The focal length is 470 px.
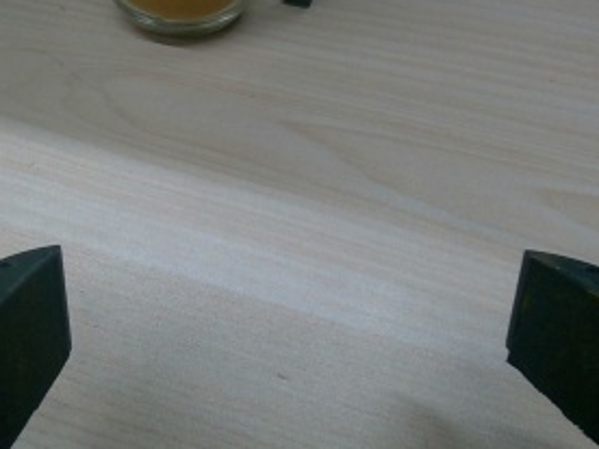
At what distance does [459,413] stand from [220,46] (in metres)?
0.206

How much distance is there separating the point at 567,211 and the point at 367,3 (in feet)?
0.554

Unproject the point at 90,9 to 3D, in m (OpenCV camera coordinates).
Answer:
(-0.123, -0.127, 0.266)

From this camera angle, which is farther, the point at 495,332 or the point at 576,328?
the point at 495,332

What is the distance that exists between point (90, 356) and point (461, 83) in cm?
21.8

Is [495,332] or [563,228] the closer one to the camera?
[495,332]

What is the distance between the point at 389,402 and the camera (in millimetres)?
154

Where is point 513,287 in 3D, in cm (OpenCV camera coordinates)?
(7.9, 2.4, 18.5)

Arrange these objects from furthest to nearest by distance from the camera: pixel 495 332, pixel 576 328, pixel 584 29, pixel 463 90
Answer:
pixel 584 29
pixel 463 90
pixel 495 332
pixel 576 328

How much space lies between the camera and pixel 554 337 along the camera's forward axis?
0.091m

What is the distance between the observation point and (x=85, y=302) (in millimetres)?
159

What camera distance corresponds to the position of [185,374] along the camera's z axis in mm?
149

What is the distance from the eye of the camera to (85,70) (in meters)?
0.230

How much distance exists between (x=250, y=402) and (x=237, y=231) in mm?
66

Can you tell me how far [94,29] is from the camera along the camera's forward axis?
0.831 feet

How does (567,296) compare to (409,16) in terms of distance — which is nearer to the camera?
(567,296)

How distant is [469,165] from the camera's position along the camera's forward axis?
8.66 inches

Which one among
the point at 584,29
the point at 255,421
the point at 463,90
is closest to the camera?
the point at 255,421

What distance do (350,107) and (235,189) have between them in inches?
3.02

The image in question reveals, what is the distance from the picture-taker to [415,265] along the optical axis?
186 millimetres

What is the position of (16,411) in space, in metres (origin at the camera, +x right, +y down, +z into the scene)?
(-0.046, 0.031, 0.071)

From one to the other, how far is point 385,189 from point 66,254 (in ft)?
0.430

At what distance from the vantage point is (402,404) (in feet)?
0.503
